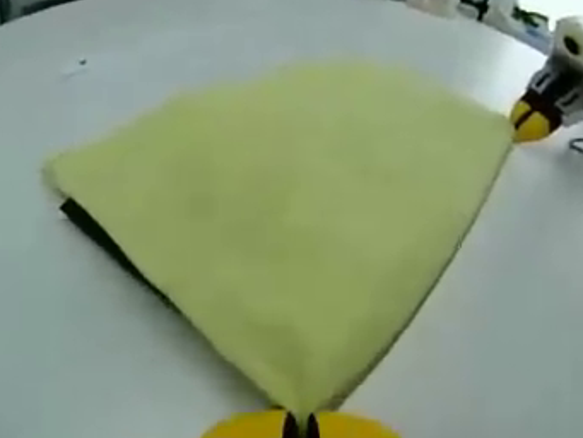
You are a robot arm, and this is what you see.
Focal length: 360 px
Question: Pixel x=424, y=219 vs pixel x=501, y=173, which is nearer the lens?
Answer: pixel x=424, y=219

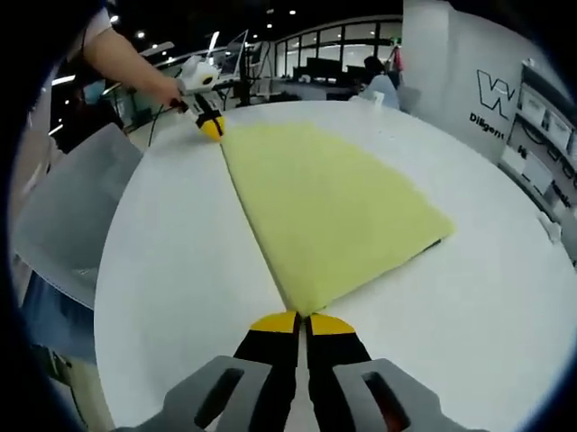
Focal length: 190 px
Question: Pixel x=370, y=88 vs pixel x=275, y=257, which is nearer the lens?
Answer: pixel x=275, y=257

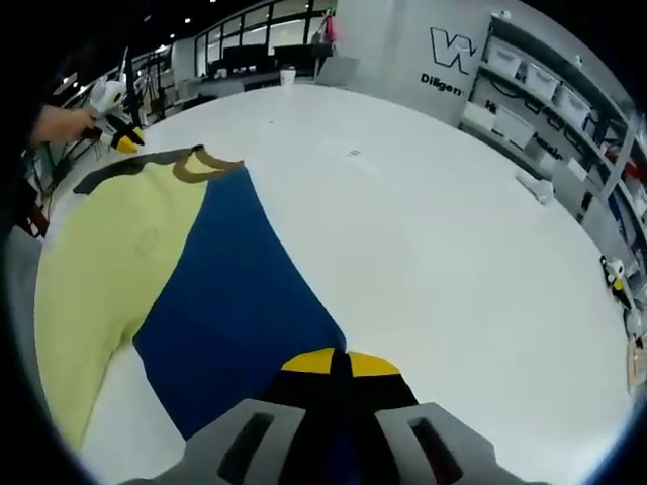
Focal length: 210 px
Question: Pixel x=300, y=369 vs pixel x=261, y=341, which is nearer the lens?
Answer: pixel x=300, y=369

